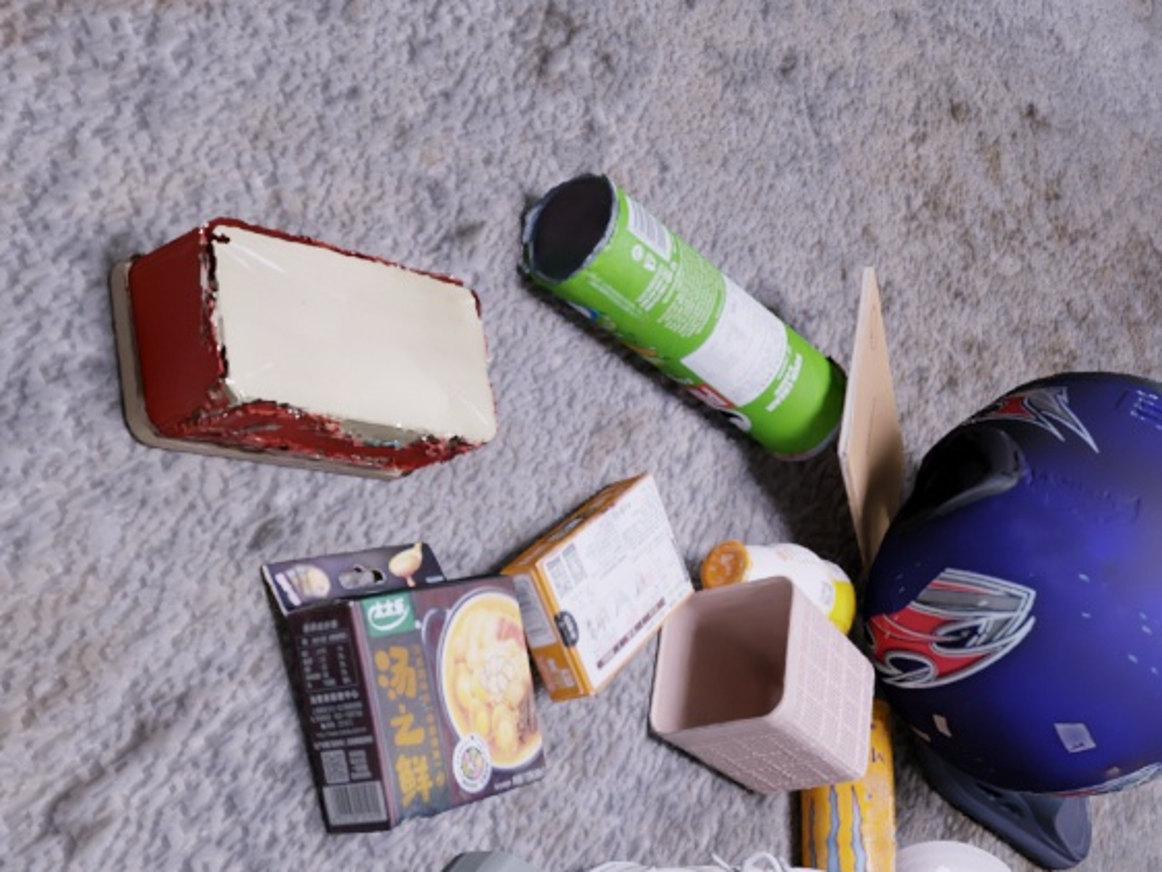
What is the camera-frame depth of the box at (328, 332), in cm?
84.7
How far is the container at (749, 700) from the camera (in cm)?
109.7
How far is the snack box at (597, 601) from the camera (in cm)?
101.2
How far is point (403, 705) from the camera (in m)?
0.856
